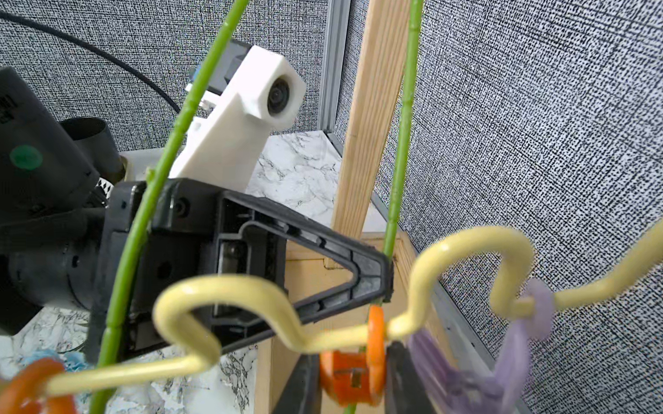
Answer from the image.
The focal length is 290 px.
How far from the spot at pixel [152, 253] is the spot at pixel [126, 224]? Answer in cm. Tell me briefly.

About 1.4 cm, straight-line.

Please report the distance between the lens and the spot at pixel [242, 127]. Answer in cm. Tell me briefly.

14.9 cm, roughly.

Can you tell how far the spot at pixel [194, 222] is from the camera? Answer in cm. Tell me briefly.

Close to 12.3 cm.

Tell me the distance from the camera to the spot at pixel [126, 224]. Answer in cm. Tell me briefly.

The spot at pixel [126, 224] sits about 11.6 cm away.

